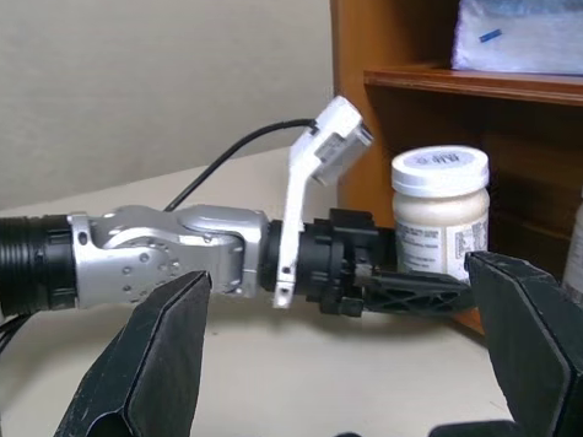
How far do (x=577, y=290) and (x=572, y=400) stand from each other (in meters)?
0.20

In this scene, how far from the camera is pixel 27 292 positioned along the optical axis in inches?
9.45

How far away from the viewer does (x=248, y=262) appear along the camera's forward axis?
0.28 meters

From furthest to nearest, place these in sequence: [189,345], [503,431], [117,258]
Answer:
[117,258] > [189,345] > [503,431]

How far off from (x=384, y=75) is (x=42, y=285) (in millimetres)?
242

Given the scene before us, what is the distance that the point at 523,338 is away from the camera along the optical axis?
0.266ft

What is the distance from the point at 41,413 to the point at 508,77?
0.977 feet

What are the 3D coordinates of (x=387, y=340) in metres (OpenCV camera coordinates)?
(0.063, 0.079, 0.310)

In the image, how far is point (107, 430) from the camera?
64mm

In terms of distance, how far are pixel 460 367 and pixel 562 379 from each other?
232 mm

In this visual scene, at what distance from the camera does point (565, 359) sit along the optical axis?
69 millimetres

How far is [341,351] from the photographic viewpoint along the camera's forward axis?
29.7cm

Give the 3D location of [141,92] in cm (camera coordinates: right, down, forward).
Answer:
(-29.7, -25.0, 95.7)

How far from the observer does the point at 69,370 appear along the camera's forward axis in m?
0.28

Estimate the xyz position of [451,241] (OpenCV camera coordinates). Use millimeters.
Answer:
(92, 13, 277)

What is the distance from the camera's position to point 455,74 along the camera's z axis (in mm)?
282

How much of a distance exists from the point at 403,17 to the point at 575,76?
143mm

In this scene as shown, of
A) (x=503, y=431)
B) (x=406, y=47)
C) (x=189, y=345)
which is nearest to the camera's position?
(x=503, y=431)

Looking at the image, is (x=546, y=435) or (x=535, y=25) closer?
(x=546, y=435)

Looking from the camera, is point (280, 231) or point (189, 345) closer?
point (189, 345)

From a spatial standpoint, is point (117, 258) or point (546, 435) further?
point (117, 258)

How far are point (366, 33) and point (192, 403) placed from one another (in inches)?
12.34

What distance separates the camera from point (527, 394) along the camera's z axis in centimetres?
7.9
